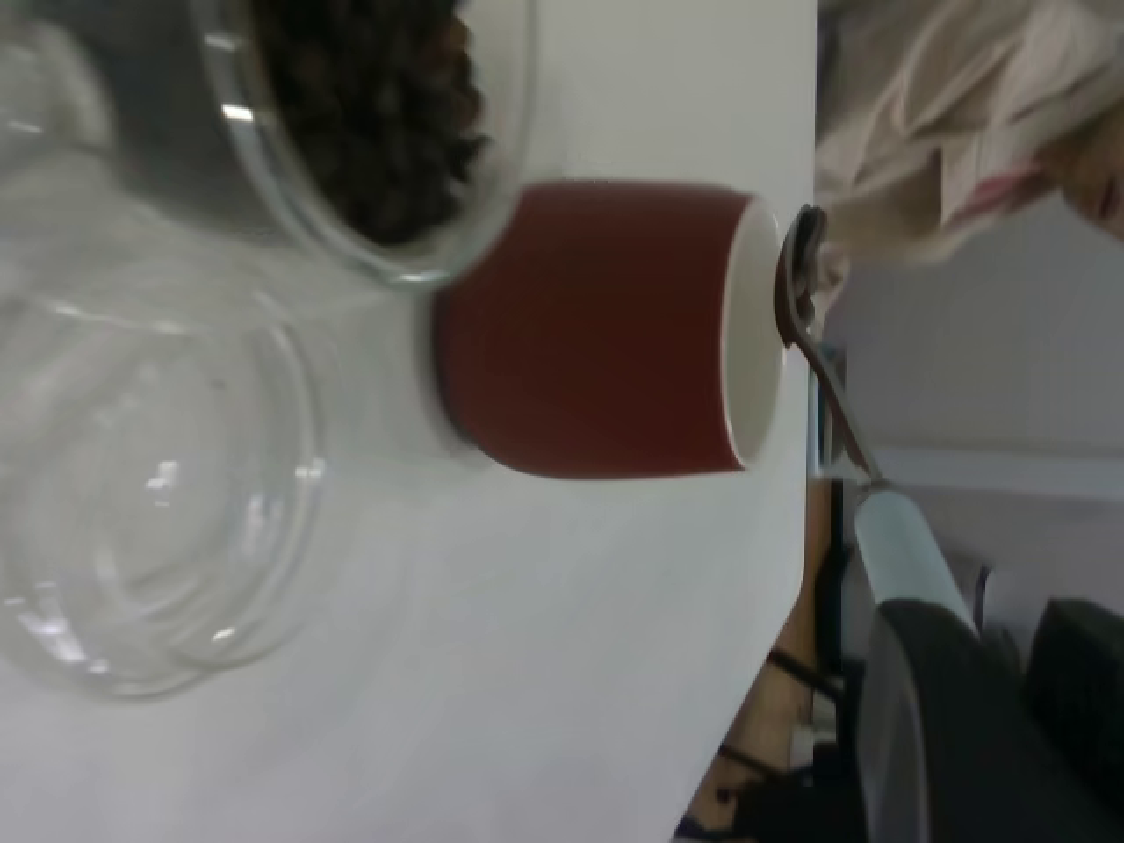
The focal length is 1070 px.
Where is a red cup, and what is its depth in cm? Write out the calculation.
Pixel: (610, 343)
Endpoints: (608, 183), (608, 478)
Size in the image = 478 − 183 = 295 px
Actual size ≈ 8.4 cm
Distance = focal length × actual size ÷ size in the image = 1070 × 8.4 ÷ 295 = 30.5 cm
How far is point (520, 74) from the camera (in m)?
0.352
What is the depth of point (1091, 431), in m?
1.503
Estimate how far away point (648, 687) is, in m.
0.522
